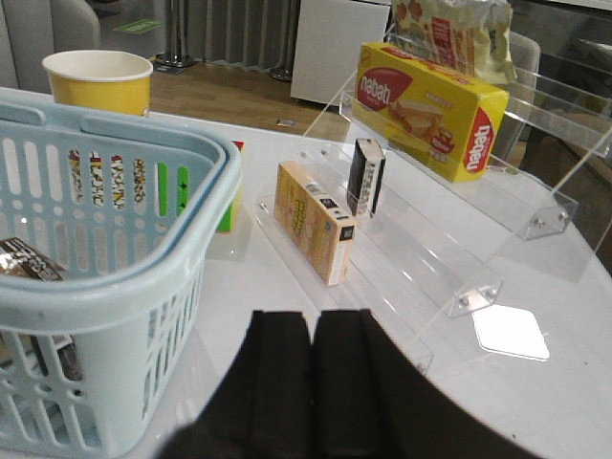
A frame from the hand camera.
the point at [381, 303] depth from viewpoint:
520 millimetres
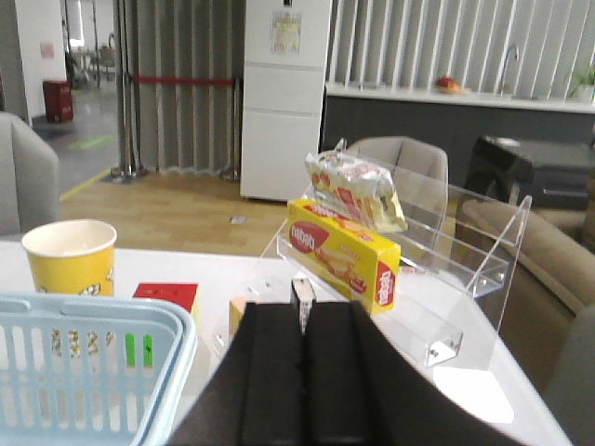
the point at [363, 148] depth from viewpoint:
1710 millimetres
